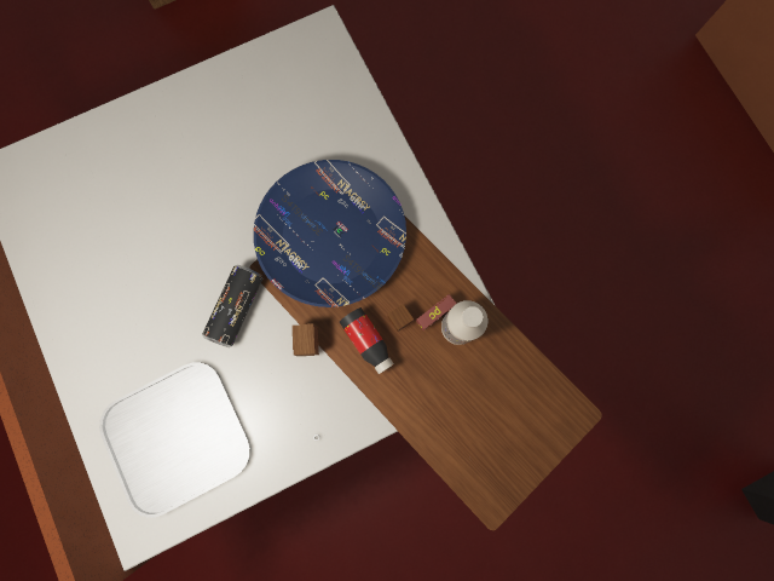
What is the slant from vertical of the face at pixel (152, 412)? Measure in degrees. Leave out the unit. 90
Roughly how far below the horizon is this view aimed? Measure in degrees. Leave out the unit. 80
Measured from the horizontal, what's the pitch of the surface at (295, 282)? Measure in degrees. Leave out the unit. 31
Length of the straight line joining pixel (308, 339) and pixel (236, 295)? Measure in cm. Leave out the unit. 14
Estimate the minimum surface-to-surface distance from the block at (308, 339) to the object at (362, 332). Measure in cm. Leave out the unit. 4
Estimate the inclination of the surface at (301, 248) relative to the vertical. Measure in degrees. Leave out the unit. 90
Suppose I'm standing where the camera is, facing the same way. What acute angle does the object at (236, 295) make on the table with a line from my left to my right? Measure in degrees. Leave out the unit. 68
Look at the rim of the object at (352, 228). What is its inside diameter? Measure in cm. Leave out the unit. 26
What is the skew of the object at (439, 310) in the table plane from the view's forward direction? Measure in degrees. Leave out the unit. 51
